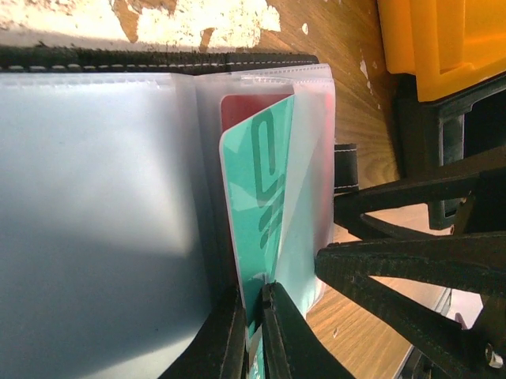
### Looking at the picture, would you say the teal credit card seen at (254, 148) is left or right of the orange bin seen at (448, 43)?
left

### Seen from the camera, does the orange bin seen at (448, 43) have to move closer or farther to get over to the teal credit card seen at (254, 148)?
closer

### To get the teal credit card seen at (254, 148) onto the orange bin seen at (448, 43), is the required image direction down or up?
up

